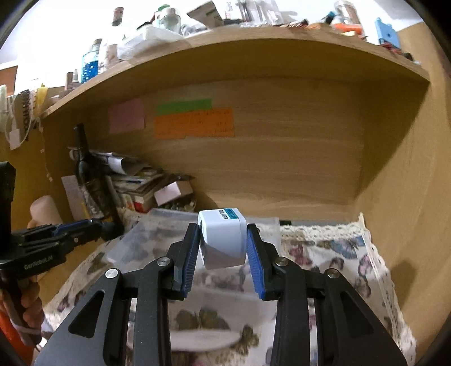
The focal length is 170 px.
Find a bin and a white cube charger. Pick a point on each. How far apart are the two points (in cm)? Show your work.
Bin: at (169, 225), depth ≈ 37.8 cm
White cube charger: at (222, 239), depth ≈ 10.9 cm
Offset in the image plane ≈ 13.0 cm
Depth offset = 37.8 - 10.9 = 26.9 cm
Straight-line distance = √(offset in the image plane² + depth offset²) = √(13.0² + 26.9²) = 29.9 cm
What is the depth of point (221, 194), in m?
0.441
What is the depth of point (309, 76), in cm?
25.6
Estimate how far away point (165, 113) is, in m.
0.386
